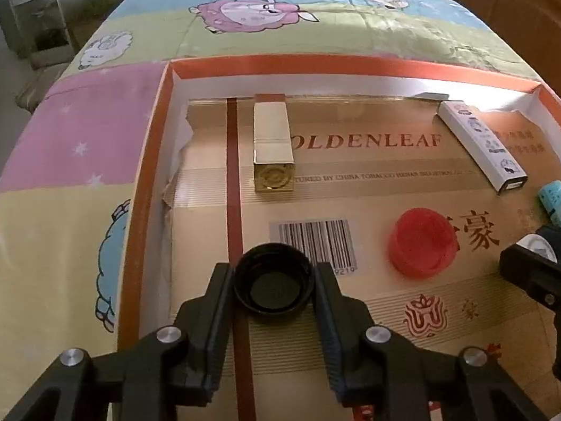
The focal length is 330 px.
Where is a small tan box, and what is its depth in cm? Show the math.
Pixel: (271, 130)
Edges: (254, 142), (290, 142)
Span in pixels = 290 - 254 = 36 px
True span: about 1.7 cm
Distance from the camera = focal length * true span / span in pixels = 330 * 1.7 / 36 = 15.6 cm
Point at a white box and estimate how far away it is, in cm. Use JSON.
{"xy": [490, 154], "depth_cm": 16.4}
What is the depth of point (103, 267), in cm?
13.0
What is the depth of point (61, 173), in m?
0.161
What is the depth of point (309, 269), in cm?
11.7
